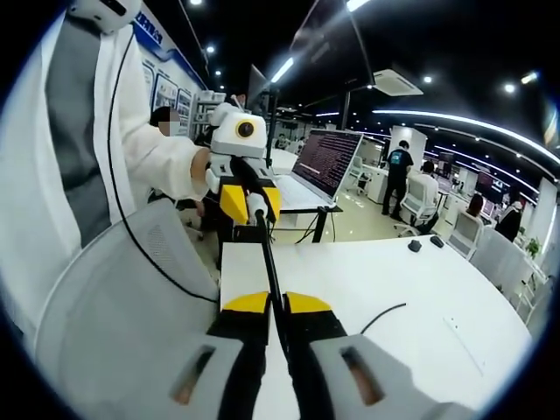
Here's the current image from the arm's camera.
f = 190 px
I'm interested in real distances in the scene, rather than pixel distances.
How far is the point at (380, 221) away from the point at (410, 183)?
roughly 0.86 m
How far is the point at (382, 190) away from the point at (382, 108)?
roughly 2.49 m
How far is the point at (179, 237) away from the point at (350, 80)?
roughly 0.54 m
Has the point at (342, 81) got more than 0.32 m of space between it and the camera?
Yep
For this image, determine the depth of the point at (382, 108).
About 3.91 m.
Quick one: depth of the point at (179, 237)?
Close to 0.30 m.
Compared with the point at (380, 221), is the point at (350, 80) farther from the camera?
Nope
